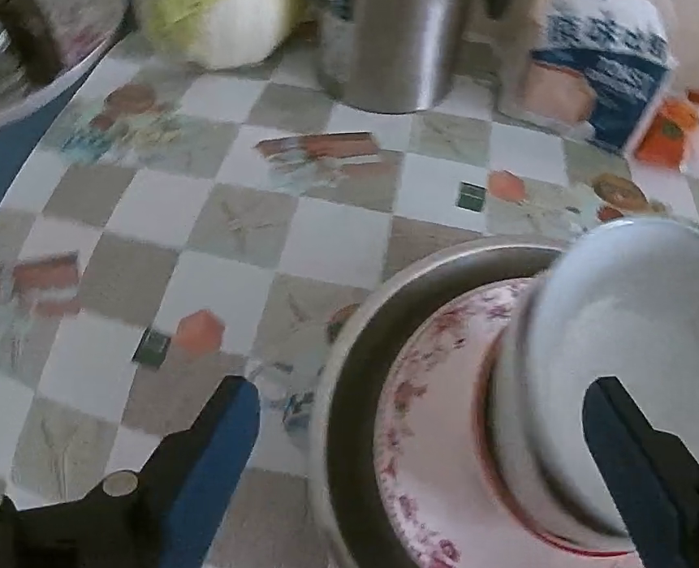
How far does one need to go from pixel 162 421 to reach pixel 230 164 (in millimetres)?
195

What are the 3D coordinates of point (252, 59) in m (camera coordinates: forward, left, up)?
(0.401, 0.090, 0.194)

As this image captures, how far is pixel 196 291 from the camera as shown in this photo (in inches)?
12.21

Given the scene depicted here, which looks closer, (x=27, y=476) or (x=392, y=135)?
(x=27, y=476)

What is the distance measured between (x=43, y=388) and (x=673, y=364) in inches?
13.33

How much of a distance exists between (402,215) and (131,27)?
1.232ft

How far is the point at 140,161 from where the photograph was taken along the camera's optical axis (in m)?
0.362

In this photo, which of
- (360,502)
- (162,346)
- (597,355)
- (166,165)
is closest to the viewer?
(597,355)

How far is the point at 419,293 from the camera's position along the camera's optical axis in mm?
249

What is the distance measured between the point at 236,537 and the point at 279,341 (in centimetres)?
11.9

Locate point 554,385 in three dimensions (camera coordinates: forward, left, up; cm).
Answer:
(13.9, -6.1, -3.2)

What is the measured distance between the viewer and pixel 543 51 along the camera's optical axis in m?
0.332

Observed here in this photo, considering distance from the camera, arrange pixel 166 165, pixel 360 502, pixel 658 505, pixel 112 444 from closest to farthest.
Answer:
pixel 658 505, pixel 360 502, pixel 112 444, pixel 166 165

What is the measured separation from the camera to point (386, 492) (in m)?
0.197

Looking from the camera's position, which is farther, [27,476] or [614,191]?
[614,191]

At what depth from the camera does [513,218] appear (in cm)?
34.8

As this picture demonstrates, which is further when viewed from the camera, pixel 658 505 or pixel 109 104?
pixel 109 104

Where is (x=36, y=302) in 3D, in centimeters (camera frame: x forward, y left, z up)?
(29.8, 22.0, -1.6)

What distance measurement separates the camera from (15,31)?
339 mm

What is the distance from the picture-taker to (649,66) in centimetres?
30.3

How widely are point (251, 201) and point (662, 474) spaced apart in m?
0.318

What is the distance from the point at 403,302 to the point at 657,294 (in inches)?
4.81

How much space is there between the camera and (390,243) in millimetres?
334
